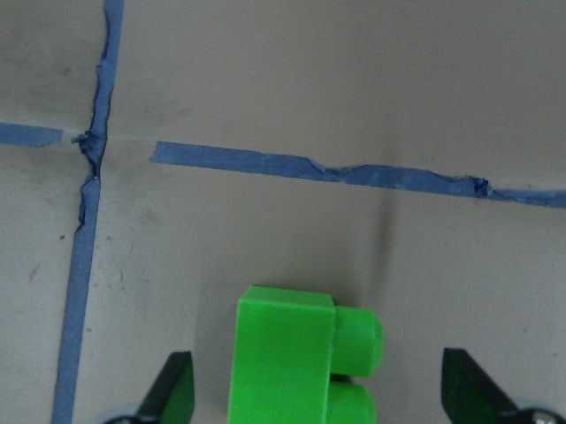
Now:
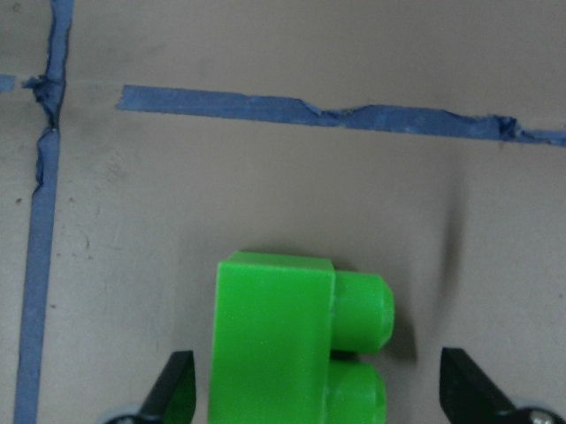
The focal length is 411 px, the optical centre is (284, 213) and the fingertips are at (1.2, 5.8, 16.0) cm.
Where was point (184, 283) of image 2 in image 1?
[204, 312]
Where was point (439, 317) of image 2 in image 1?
[422, 347]
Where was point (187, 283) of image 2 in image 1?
[207, 312]
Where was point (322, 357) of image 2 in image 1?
[323, 379]
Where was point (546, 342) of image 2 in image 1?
[512, 369]
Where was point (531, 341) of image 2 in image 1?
[500, 368]
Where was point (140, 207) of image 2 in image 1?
[168, 245]
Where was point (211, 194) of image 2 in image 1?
[230, 236]
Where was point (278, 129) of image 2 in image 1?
[288, 182]
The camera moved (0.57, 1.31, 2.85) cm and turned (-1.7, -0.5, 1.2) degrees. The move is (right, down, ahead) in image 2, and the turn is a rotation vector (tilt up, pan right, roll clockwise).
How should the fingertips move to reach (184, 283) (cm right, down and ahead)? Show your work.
In image 1: (204, 312)
Lens distortion: small
Without the rotation = (204, 312) rotated by (1.7, 0.5, -1.2) degrees = (210, 301)
Disparity in x = 210 - 184 = 26 px
Pixels from centre = 210 - 284 = -74 px
Depth = (focal length * move right - pixels from centre * move ahead) / disparity = (411 * 0.57 - (-74) * 2.85) / 26 = (234.27 - (-210.9)) / 26 = 445.17 / 26 = 17.1 cm
Right of the camera = (x - centre x) * depth / focal length = (184 - 284) * 17.1 / 411 = -4.2 cm
Down from the camera = (y - centre y) * depth / focal length = (283 - 213) * 17.1 / 411 = 2.9 cm
From the fingertips = (right, down, depth) - fingertips = (-4.2, 2.9, 17.1) - (1.2, 5.8, 16.0) = (-5.4, -2.9, 1.1) cm
Would the fingertips close on that exact spot? no
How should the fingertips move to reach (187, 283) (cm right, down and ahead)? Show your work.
In image 1: (207, 312)
Lens distortion: small
Without the rotation = (207, 312) rotated by (1.7, 0.5, -1.2) degrees = (213, 301)
Disparity in x = 213 - 187 = 26 px
Pixels from centre = 213 - 284 = -71 px
Depth = (focal length * move right - pixels from centre * move ahead) / disparity = (411 * 0.57 - (-71) * 2.85) / 26 = (234.27 - (-202.35)) / 26 = 436.62 / 26 = 16.8 cm
Right of the camera = (x - centre x) * depth / focal length = (187 - 284) * 16.8 / 411 = -4.0 cm
Down from the camera = (y - centre y) * depth / focal length = (283 - 213) * 16.8 / 411 = 2.9 cm
From the fingertips = (right, down, depth) - fingertips = (-4.0, 2.9, 16.8) - (1.2, 5.8, 16.0) = (-5.2, -2.9, 0.8) cm
Would the fingertips close on that exact spot? no
